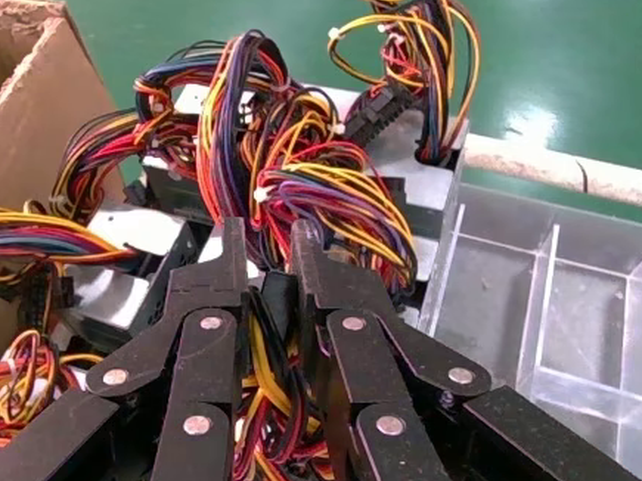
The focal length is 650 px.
**Which is the far one, the surface at (436, 241) or the surface at (56, 233)?
A. the surface at (436, 241)
B. the surface at (56, 233)**
A

**How far is the surface at (220, 182) from the surface at (56, 233)?
A. 44 centimeters
B. 21 centimeters
C. 10 centimeters**
C

**How far is the surface at (436, 241) away from the surface at (98, 143)?
A. 23 centimeters
B. 5 centimeters
C. 11 centimeters
D. 48 centimeters**
A

**How far does the camera sit from the surface at (98, 143)?
A. 59 centimeters
B. 41 centimeters
C. 84 centimeters
D. 119 centimeters**
B

**Distance, the surface at (267, 208) to the surface at (413, 145)?
A. 64 centimeters
B. 18 centimeters
C. 34 centimeters**
B

**Depth estimate for the surface at (413, 145), please.
A. 20 centimeters
B. 46 centimeters
C. 30 centimeters**
B

